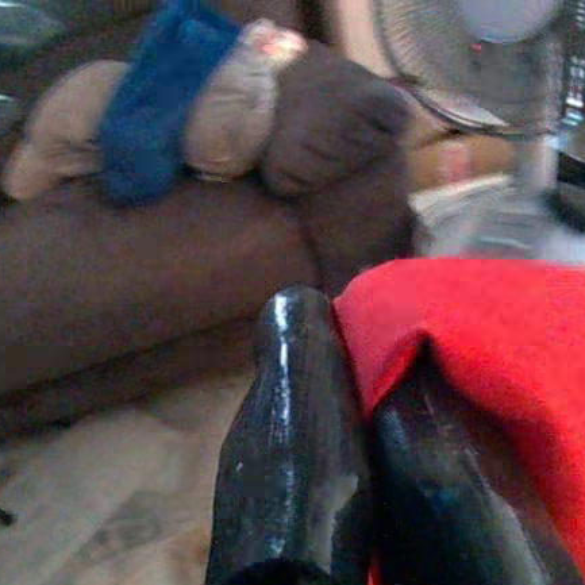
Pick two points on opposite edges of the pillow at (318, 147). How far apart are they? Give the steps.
True size ≈ 23.2 cm
Opposite edges: (293, 195), (362, 68)
Apparent size = sqrt((362 - 293)^2 + (195 - 68)^2) = 145 px
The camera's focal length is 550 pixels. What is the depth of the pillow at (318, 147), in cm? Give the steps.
Distance = focal length * true size / apparent size = 550 * 23.2 / 145 = 88.0 cm
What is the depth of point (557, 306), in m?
0.071
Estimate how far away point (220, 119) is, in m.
0.915
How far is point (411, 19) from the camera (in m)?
0.675
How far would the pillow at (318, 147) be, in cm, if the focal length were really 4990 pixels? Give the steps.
Distance = focal length * true size / apparent size = 4990 * 23.2 / 145 = 798.4 cm
